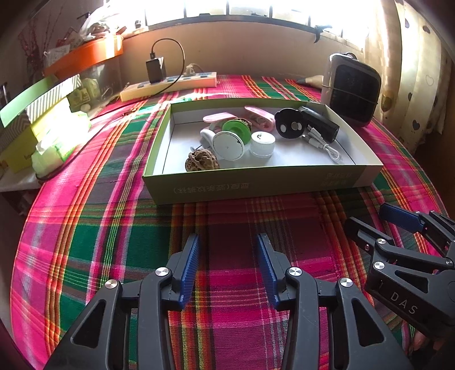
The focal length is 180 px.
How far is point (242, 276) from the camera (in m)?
0.111
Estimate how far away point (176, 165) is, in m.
0.179
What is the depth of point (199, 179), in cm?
12.7
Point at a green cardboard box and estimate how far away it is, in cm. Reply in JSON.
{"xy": [256, 185], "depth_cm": 13.8}
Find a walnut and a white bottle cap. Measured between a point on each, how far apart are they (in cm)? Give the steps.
Walnut: pixel (202, 161), depth ≈ 14.6 cm
White bottle cap: pixel (263, 144), depth ≈ 17.3 cm
Difference in the image plane ≈ 6.3 cm
Depth difference = 17.3 - 14.6 = 2.7 cm
Distance = sqrt(difference in the image plane^2 + depth difference^2) = sqrt(6.3^2 + 2.7^2) = 6.9 cm
